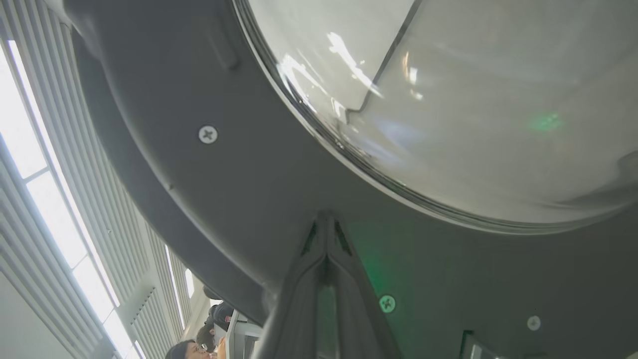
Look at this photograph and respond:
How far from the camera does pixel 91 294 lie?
6.311 feet

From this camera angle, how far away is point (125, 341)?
2330mm

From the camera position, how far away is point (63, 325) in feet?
5.602

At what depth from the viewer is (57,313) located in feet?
5.440

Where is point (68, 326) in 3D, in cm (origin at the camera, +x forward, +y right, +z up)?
(175.0, -191.8, -112.5)

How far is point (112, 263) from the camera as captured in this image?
2082 mm

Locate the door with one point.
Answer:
(224, 199)

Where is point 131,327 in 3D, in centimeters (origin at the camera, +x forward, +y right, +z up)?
(238.4, -188.8, -149.7)

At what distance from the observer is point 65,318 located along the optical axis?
5.644 ft

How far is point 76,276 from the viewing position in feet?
5.844

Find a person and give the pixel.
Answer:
(184, 350)

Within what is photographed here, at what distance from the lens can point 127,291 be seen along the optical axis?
2281 mm
